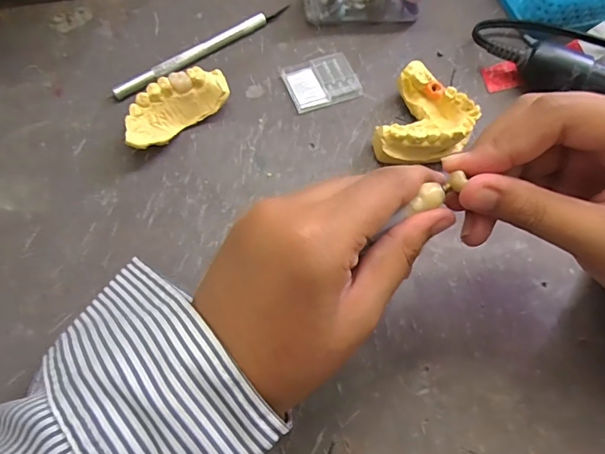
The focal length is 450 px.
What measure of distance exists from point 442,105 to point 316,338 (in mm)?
189

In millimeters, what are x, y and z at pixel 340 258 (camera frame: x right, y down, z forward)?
(13, 11, 149)

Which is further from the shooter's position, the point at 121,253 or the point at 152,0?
the point at 152,0

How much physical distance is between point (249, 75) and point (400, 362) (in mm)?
203

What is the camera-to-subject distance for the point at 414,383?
22.9cm

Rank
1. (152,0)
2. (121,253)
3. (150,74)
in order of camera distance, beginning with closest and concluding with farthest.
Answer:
(121,253), (150,74), (152,0)

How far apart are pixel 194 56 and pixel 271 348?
219 mm

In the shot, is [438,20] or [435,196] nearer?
[435,196]

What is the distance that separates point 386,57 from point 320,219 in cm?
20.7

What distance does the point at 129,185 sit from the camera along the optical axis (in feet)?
0.87

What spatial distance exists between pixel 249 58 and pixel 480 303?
214 mm

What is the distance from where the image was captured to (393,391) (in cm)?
22.7

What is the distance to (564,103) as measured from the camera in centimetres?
15.8

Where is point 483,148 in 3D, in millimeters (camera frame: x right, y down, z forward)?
(69, -30, 171)

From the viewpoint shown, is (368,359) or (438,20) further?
(438,20)

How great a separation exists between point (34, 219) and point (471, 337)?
24.8cm

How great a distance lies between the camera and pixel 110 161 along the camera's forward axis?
26.9 centimetres

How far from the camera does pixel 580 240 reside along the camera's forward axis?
166 mm

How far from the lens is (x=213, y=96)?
0.27 m

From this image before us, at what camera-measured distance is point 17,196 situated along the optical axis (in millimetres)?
258

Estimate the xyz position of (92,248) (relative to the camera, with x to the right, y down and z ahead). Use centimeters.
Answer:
(-11.6, 1.2, 24.8)

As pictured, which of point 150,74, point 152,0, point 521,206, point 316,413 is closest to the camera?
point 521,206

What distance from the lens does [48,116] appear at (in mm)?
281
